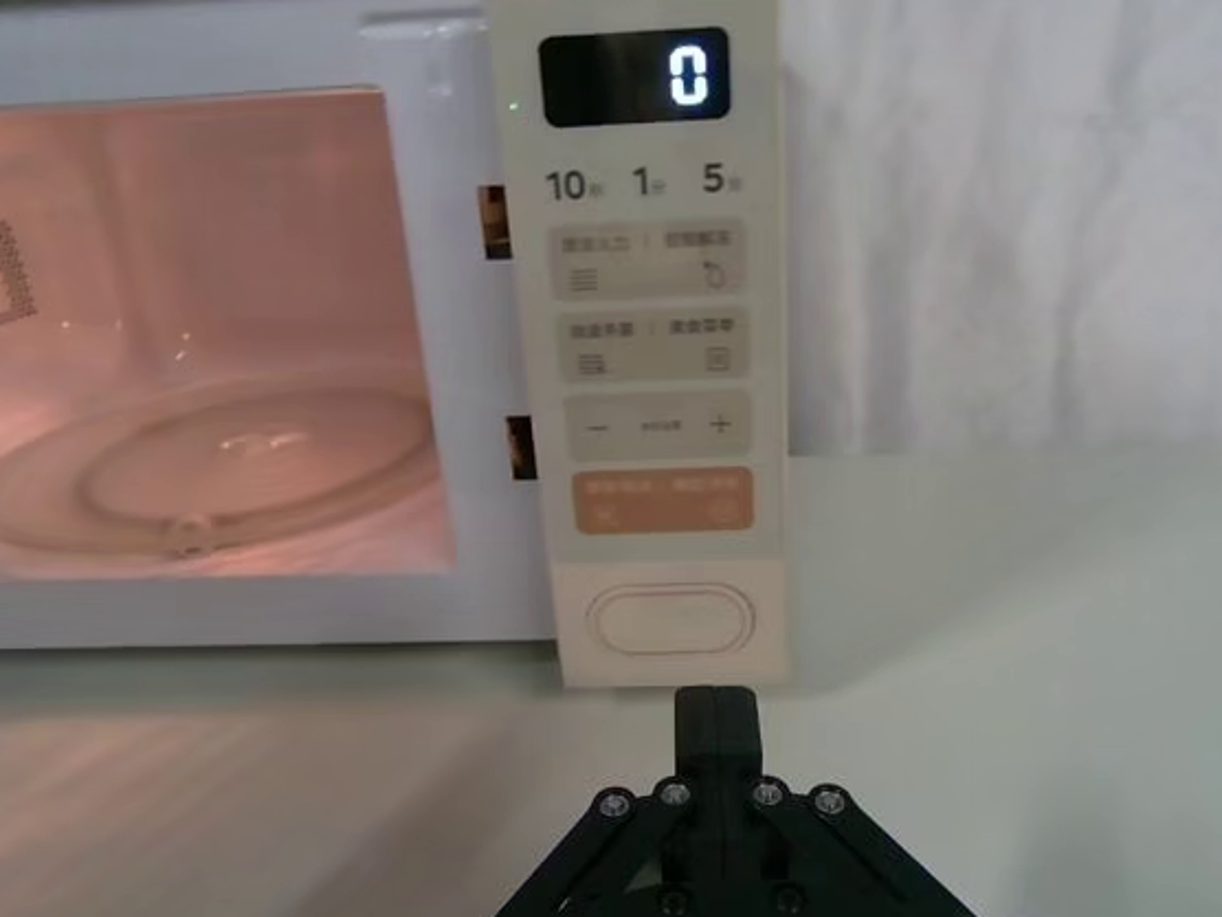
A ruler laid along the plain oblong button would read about 57 millimetres.
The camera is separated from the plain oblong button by 300 millimetres.
